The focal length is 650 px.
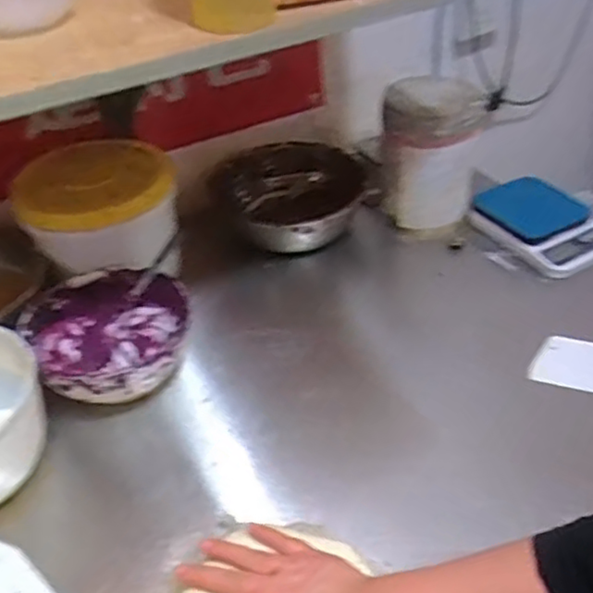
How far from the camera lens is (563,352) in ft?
2.46

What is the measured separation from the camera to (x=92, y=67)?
20.79 inches

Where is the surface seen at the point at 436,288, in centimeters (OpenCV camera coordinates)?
(20.6, -1.2, 95.5)

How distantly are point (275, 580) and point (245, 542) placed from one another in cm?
5.7

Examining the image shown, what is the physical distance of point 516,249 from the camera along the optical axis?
2.975ft

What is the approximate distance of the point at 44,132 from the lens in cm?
88.1

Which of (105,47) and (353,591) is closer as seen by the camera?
(353,591)

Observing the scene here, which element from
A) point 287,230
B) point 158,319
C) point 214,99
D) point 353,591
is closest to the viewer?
point 353,591

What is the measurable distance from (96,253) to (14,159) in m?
0.20

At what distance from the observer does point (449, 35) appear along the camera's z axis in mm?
1092

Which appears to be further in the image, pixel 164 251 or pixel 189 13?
pixel 164 251

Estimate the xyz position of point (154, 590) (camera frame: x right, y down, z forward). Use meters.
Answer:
(-0.117, 0.243, 0.536)

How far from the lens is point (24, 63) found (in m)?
0.54

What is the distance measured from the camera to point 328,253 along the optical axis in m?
0.99

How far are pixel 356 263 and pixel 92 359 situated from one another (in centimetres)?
41.7

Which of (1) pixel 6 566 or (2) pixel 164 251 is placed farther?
(2) pixel 164 251

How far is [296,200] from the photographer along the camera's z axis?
3.447 feet

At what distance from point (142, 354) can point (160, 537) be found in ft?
0.80

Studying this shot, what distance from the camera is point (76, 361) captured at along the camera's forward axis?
772 mm

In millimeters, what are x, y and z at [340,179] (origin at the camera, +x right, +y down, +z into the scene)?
(69, -182, 1018)

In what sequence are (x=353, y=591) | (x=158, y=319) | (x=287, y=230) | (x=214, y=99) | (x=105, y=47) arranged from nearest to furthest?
(x=353, y=591) → (x=105, y=47) → (x=158, y=319) → (x=287, y=230) → (x=214, y=99)

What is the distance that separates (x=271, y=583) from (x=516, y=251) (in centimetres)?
60.0

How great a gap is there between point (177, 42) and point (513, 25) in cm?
98.0
